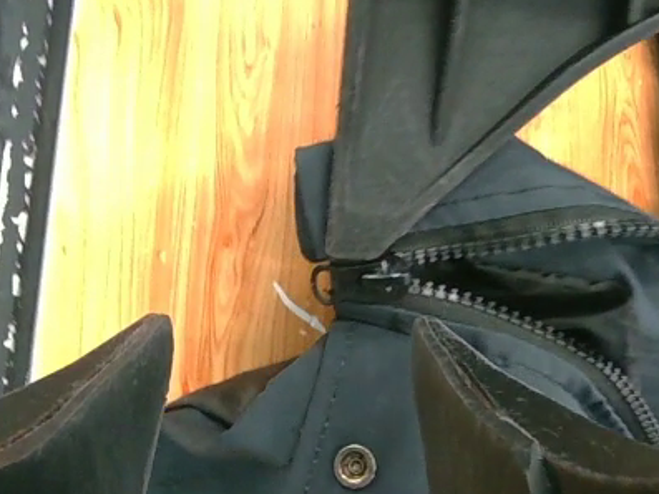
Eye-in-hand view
Prompt: Find the distance between the zipper slider located at x=367, y=277 and the snap button located at x=357, y=468.
1) 1.4 inches
2) 2.0 inches
Response: 2

Prompt: Estimate the camera's range to the zipper slider located at x=367, y=277.
1) 10.8 inches
2) 6.4 inches
Response: 2

Prompt: Camera distance of the snap button located at x=357, y=468?
1) 6.7 inches
2) 10.1 inches
Response: 1

Prompt: How much extra distance from the camera does point x=88, y=135 have compared with point x=510, y=392?
1) 4.6 inches
2) 3.3 inches
3) 6.4 inches
4) 2.3 inches
Response: 3

Prompt: How far back from the lens is point x=233, y=474?
1) 9.4 inches
2) 6.7 inches
3) 4.8 inches
4) 3.4 inches
Response: 1

Prompt: From the camera's point of view, how much farther is point x=103, y=199 than point x=495, y=478?
1) 10.2 inches
2) 7.0 inches
3) 4.9 inches
Response: 2

Prompt: What's the camera depth reading for point x=218, y=378?
1) 10.6 inches
2) 38.6 inches
3) 5.6 inches
4) 20.2 inches
Response: 1

Prompt: From where this photo was taken, how far away is point x=4, y=173?
1) 9.5 inches
2) 5.8 inches
Response: 1

